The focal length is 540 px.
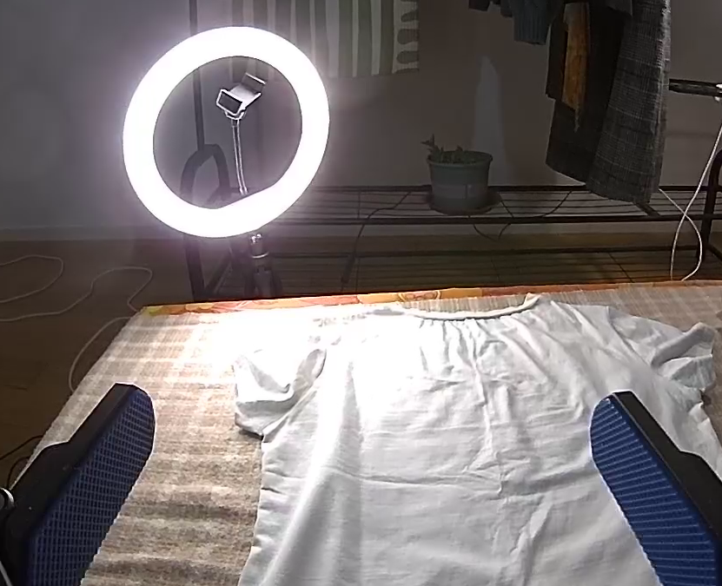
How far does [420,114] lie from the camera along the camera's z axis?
1.52 meters

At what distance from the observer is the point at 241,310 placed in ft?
2.22

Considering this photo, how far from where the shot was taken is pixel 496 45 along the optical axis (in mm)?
1412

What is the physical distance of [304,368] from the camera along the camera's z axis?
556 millimetres

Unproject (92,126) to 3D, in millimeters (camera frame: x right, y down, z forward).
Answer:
(-902, -539, 1566)

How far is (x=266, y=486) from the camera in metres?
0.41

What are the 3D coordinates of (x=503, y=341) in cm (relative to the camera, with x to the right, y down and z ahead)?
(15.6, 5.5, 57.4)

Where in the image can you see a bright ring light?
[227,132]

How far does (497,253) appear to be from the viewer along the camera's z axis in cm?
152.6

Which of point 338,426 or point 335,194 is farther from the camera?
point 335,194

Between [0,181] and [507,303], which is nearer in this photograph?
[507,303]

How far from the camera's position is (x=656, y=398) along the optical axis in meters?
0.46

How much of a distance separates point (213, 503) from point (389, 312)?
326mm

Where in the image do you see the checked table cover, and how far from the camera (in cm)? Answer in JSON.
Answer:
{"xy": [183, 475], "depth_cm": 42.6}

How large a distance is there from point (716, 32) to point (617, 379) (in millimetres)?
1522

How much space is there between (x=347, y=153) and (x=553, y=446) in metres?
1.31

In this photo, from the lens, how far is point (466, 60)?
1437mm

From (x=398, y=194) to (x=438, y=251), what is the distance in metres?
0.28

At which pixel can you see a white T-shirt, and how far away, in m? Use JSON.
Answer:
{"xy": [453, 527], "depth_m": 0.366}

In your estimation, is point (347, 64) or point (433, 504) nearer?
point (433, 504)
